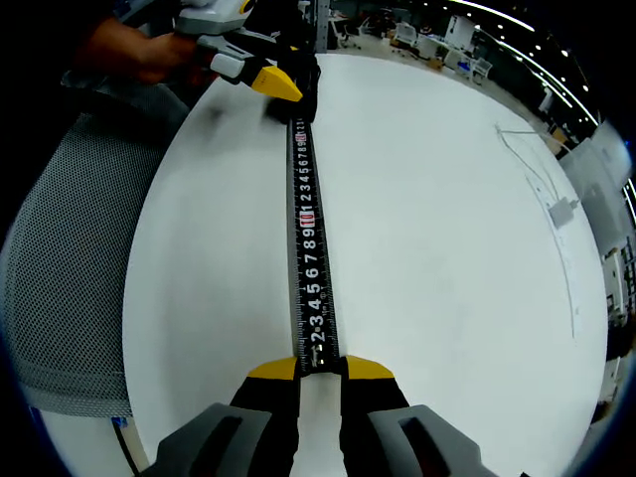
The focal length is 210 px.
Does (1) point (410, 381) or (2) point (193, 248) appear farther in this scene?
(2) point (193, 248)

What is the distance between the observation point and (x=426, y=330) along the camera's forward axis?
0.136 meters

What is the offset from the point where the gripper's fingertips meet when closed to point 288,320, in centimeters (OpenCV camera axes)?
(-2.6, -1.6, 1.0)

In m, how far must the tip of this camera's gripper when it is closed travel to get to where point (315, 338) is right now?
0.022

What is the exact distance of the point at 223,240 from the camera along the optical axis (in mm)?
154

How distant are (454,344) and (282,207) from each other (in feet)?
0.588

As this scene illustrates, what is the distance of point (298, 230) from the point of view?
0.448 feet

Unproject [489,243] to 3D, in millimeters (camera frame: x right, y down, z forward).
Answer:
(173, -9, 165)

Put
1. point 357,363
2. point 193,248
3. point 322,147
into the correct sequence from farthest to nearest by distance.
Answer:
point 322,147 > point 193,248 > point 357,363

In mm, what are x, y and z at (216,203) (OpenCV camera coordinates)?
(-92, -44, 167)

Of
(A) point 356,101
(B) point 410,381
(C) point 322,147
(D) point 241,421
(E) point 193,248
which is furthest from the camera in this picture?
(A) point 356,101

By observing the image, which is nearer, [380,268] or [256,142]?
[380,268]

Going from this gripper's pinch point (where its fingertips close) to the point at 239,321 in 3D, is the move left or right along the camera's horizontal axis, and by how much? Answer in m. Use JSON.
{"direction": "left", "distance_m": 0.060}

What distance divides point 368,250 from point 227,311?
113mm

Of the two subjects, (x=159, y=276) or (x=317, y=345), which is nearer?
(x=317, y=345)

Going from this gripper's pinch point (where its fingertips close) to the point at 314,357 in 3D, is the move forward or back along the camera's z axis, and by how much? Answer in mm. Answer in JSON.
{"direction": "back", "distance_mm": 20}

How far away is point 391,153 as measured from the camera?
0.645 feet

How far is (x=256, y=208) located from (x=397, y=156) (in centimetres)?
15.2

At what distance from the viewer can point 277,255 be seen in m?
0.152

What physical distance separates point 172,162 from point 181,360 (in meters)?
0.213

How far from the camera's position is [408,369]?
0.411ft

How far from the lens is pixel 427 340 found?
0.133 meters

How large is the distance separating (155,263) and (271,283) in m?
0.112

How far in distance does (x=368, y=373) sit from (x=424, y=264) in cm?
10.4

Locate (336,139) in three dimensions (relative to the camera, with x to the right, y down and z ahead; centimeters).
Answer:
(1.6, -12.0, 19.9)

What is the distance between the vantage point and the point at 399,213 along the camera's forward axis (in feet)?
0.557

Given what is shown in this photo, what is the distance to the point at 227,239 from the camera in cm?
15.5
